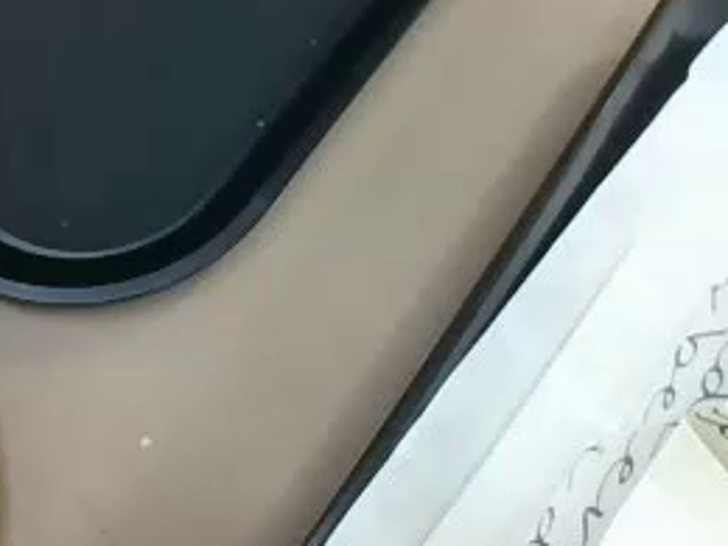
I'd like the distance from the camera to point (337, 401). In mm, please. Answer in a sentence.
The depth is 253 mm.
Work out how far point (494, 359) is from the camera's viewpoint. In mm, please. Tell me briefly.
Depth: 238 mm.
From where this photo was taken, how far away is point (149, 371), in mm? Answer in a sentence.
It's roughly 246 mm from the lens.
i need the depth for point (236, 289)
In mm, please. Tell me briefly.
Estimated at 254 mm.
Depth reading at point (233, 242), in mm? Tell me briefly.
Estimated at 253 mm.
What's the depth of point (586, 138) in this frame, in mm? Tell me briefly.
Approximately 265 mm.
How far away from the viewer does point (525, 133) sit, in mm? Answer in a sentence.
I'd estimate 276 mm.
